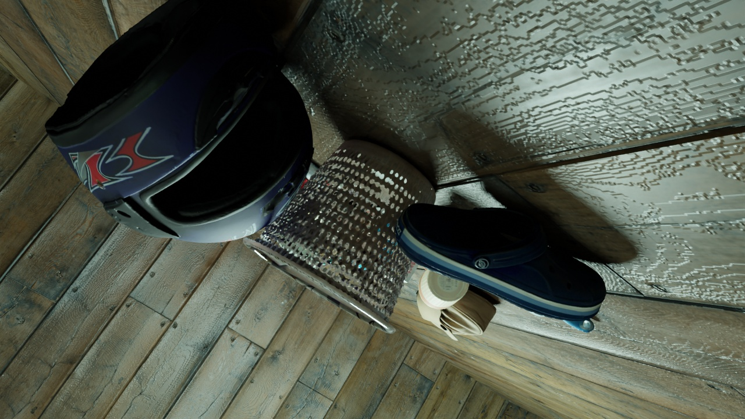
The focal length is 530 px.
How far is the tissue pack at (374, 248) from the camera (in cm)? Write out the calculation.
Opposite edges: (344, 234), (395, 234)
Physical size ~ 10.1 cm
Size in pixels = 395 - 344 = 51 px
Distance from the camera = focal length * physical size / size in pixels = 530 * 10.1 / 51 = 105.0 cm
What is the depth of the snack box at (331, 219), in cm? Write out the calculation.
Opposite edges: (332, 178), (332, 251)
Physical size ~ 14.1 cm
Size in pixels = 251 - 178 = 73 px
Distance from the camera = focal length * physical size / size in pixels = 530 * 14.1 / 73 = 102.4 cm
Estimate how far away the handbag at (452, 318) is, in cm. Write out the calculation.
Opposite edges: (419, 314), (496, 310)
Physical size ~ 16.5 cm
Size in pixels = sqrt((496 - 419)**2 + (314 - 310)**2) = 77 px
Distance from the camera = focal length * physical size / size in pixels = 530 * 16.5 / 77 = 113.6 cm
